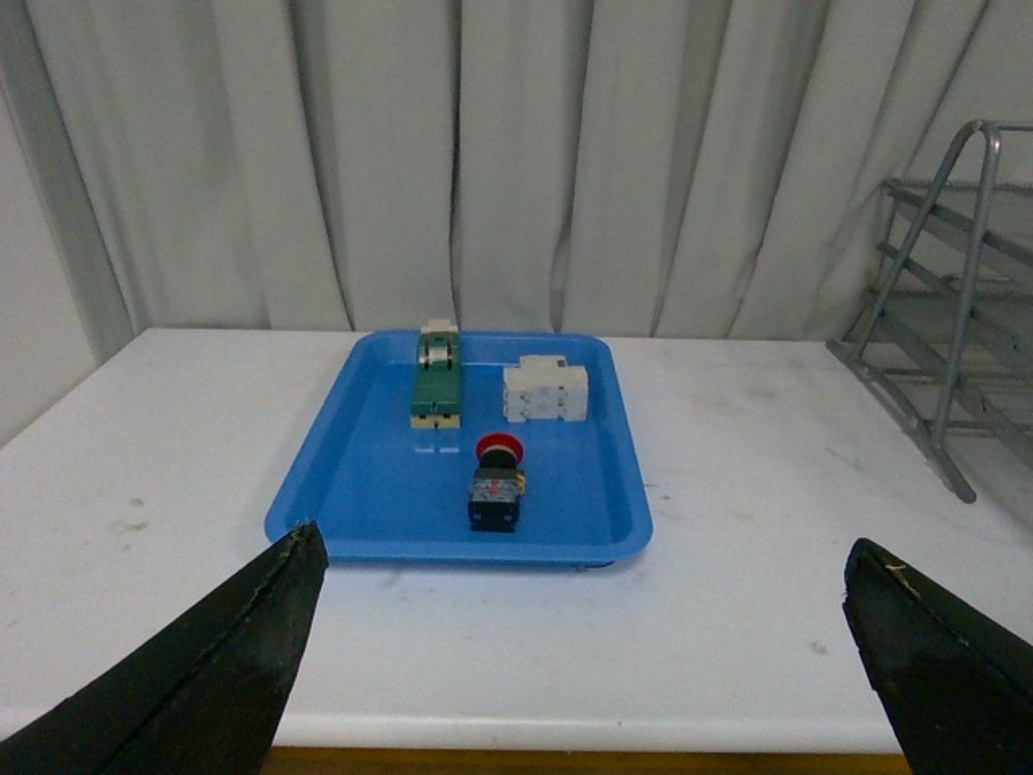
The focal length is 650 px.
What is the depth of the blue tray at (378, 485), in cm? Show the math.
True size ≈ 26.1 cm
Edge pixels: (306, 441), (635, 450)
Size in pixels = √((635 − 306)² + (450 − 441)²) = 329 px
Depth = focal length × true size ÷ size in pixels = 650 × 26.1 ÷ 329 = 51.6 cm
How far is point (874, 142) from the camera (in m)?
0.61
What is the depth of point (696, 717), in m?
0.35
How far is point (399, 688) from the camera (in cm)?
36.3
